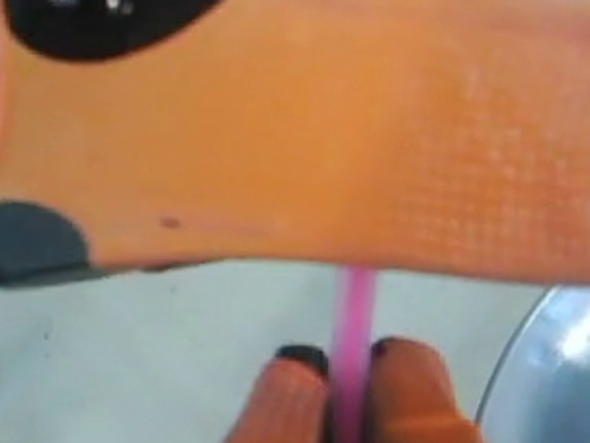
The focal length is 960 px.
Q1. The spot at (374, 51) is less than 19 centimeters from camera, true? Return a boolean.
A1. true

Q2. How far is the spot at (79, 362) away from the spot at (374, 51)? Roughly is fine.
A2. 46 centimeters

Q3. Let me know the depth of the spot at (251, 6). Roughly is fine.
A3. 9 centimeters

